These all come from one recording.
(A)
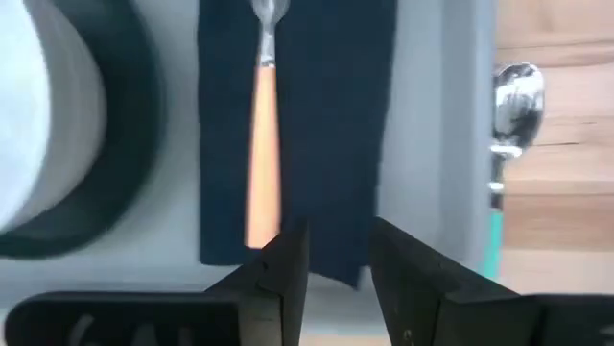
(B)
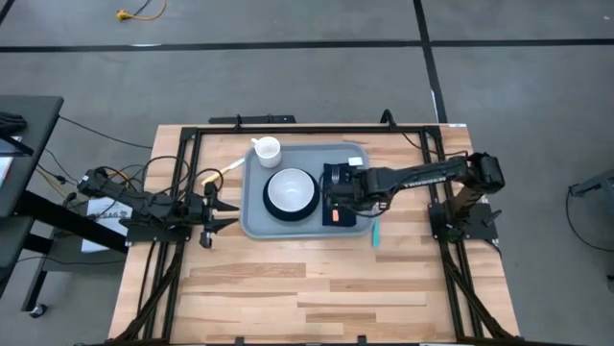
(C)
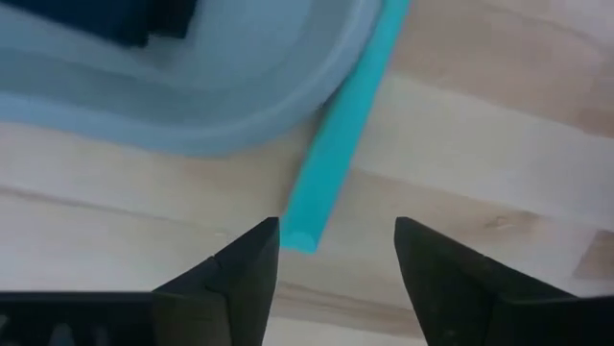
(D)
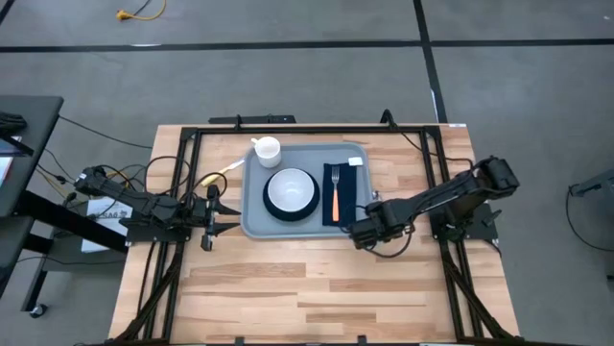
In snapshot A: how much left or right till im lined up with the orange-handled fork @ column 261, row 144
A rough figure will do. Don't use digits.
left by forty millimetres
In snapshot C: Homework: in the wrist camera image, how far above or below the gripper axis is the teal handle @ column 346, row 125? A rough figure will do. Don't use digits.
up by thirty millimetres
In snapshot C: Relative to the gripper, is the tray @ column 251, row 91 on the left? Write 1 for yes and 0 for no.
1
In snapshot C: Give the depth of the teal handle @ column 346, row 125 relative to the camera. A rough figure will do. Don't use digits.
one hundred twenty-six millimetres
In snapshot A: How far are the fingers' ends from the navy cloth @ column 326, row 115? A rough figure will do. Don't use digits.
ninety-seven millimetres
